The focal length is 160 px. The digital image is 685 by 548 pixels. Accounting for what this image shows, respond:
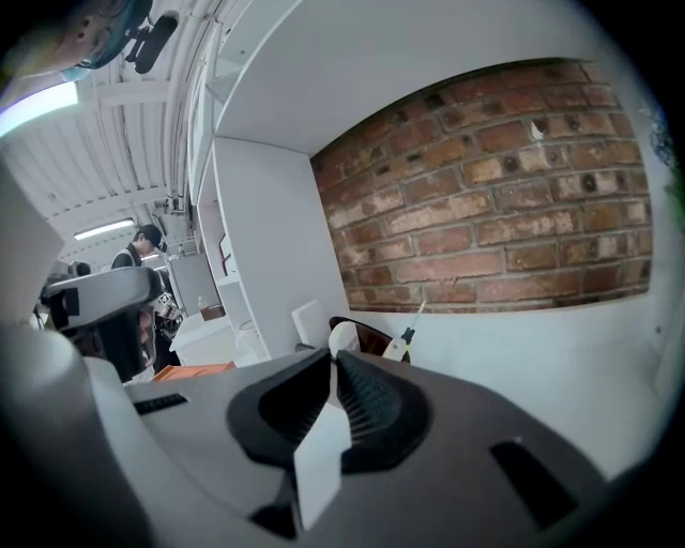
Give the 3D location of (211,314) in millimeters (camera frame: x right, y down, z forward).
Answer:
(-1013, 354, 1147)

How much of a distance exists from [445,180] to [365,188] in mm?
186

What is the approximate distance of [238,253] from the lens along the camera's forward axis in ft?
0.733

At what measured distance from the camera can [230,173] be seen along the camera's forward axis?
217 mm

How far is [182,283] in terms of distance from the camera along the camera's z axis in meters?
1.696

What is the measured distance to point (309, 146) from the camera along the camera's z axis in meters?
0.320

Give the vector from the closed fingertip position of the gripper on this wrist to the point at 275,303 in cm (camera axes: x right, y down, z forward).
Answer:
(-8.8, 0.0, 15.3)

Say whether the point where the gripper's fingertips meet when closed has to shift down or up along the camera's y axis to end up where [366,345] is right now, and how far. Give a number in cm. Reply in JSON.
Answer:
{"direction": "down", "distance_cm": 7.0}

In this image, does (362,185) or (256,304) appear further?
(362,185)

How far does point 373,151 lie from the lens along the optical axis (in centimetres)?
32.8

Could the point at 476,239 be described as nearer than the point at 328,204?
Yes

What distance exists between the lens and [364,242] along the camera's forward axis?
42.0 cm

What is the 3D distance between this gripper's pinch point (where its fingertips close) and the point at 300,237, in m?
0.246

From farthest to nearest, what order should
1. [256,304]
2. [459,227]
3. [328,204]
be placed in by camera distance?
1. [328,204]
2. [459,227]
3. [256,304]

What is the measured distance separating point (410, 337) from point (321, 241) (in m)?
0.257

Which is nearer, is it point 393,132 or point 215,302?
point 393,132

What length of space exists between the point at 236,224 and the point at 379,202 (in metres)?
0.310

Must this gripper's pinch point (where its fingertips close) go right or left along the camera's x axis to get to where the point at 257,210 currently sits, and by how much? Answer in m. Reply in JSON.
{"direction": "left", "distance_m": 0.120}

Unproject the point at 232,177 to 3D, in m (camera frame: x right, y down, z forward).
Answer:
(-0.165, -0.157, 0.220)

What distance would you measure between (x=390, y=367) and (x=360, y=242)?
37.9 centimetres

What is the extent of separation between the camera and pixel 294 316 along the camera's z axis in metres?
0.238

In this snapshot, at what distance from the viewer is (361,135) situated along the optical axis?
0.329 metres

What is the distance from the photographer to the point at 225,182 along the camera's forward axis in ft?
0.692

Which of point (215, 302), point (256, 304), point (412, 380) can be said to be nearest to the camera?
point (412, 380)

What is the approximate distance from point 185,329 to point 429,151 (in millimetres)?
1750

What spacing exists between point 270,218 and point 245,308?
1.065 ft

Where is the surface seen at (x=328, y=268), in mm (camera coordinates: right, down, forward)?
(-10, -8, 362)
